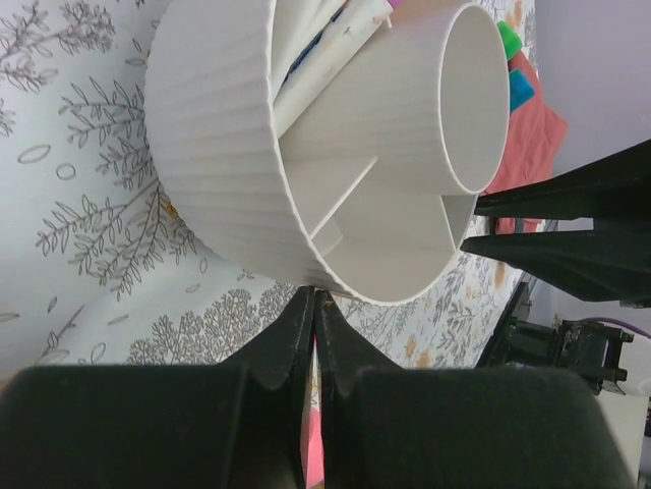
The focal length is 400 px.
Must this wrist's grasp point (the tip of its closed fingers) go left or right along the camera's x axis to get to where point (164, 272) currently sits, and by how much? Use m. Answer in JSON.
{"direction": "left", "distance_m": 0.069}

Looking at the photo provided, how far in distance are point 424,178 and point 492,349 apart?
1.577 feet

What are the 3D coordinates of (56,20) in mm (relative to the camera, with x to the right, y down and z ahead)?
(-94, -82, 142)

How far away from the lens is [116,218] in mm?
165

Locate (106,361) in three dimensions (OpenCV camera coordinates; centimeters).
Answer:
(-9.0, 4.8, 16.8)

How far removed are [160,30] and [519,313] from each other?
62.3cm

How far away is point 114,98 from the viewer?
0.160 metres

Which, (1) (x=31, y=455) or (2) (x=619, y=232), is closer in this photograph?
(1) (x=31, y=455)

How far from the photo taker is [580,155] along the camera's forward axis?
2.097 feet

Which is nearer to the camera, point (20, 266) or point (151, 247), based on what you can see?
point (20, 266)

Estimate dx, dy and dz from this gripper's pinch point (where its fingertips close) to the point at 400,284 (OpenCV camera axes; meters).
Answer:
(0.036, -0.003, 0.018)

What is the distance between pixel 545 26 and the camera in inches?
22.31

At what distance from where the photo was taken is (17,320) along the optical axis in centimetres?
14.4

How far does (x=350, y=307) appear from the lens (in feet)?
0.965

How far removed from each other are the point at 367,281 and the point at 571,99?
614 millimetres

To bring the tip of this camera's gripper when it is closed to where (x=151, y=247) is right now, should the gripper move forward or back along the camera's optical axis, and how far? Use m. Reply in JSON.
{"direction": "forward", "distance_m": 0.028}

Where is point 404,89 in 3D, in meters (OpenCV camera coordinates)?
(0.027, -0.049, 0.122)

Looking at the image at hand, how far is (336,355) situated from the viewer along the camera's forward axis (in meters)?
0.084

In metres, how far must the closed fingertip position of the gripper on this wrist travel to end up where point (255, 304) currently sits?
0.085

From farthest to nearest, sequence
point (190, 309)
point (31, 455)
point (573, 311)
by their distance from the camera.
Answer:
point (573, 311) → point (190, 309) → point (31, 455)

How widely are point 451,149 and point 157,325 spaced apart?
0.153 meters

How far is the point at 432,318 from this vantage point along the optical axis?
39.9cm

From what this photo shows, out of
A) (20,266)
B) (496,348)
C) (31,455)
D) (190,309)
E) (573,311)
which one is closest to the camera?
(31,455)

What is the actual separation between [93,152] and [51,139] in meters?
0.014

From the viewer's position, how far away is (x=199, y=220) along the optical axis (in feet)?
0.458

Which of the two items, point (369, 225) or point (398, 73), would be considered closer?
point (398, 73)

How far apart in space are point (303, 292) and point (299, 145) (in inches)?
2.35
